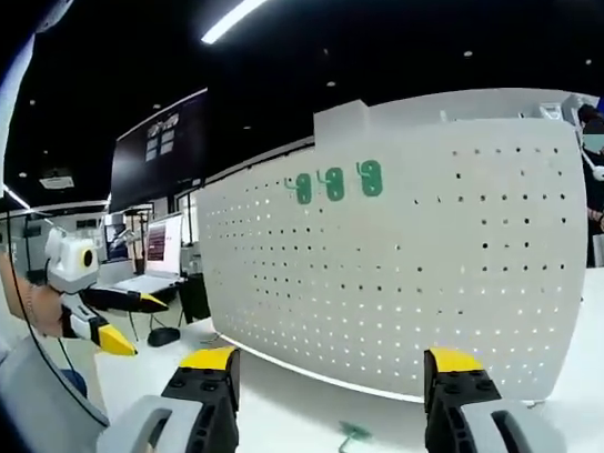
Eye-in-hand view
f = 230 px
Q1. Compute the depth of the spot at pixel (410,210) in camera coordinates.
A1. About 24.6 centimetres

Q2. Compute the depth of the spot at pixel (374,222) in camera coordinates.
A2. About 27.4 centimetres

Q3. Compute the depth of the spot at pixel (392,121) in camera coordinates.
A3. About 254.6 centimetres

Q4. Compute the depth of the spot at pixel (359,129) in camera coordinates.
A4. About 272.6 centimetres

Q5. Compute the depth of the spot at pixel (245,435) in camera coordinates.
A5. About 21.2 centimetres

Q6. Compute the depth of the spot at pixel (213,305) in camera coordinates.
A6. About 53.5 centimetres

